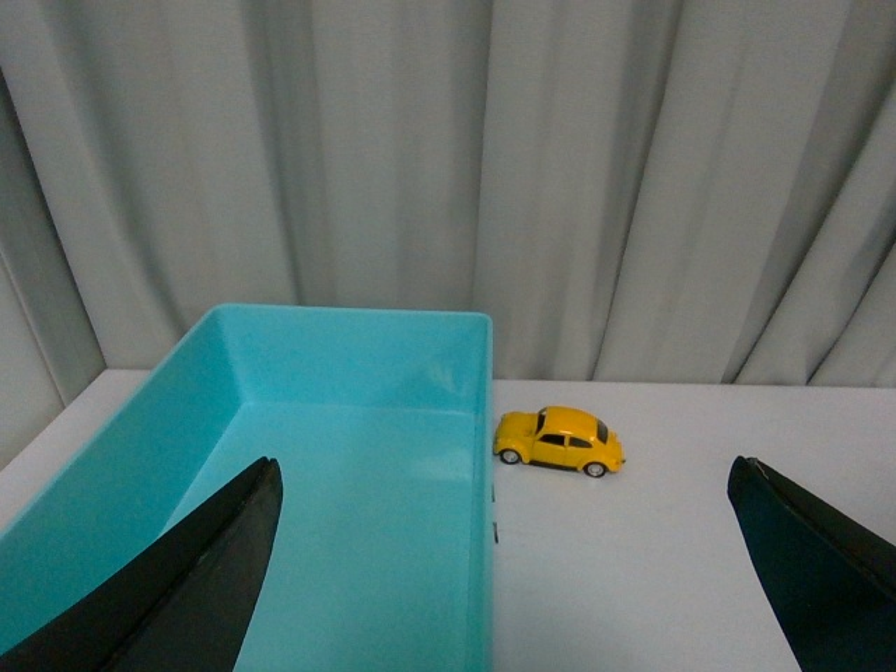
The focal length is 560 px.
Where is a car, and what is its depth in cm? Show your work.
Pixel: (562, 437)
Opposite edges: (557, 467), (566, 407)
Size in the image = √((566 − 557)² + (467 − 407)²) = 61 px
True size ≈ 4.9 cm
Distance from the camera = focal length × true size ÷ size in the image = 560 × 4.9 ÷ 61 = 45.0 cm
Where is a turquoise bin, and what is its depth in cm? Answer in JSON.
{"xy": [368, 402], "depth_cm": 52.0}
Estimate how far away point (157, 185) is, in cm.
47.2
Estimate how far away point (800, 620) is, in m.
0.084
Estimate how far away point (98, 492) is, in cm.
33.4
